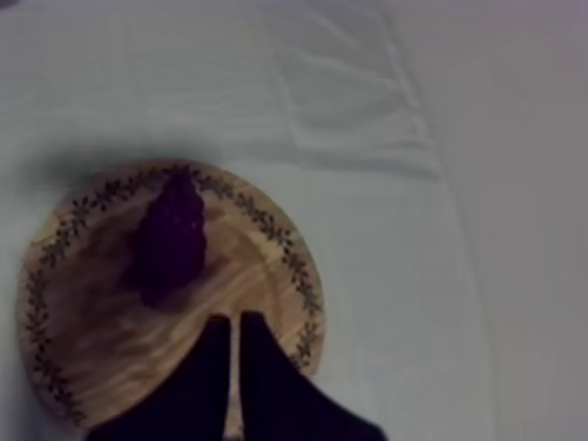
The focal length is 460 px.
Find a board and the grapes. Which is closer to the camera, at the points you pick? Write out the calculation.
Board: at (232, 270), depth: about 45.7 cm
Grapes: at (171, 235), depth: about 39.7 cm
Compare the depths: 39.7 < 45.7
Answer: grapes
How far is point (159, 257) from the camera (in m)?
0.394
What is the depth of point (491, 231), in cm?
53.6
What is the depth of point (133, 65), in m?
0.461
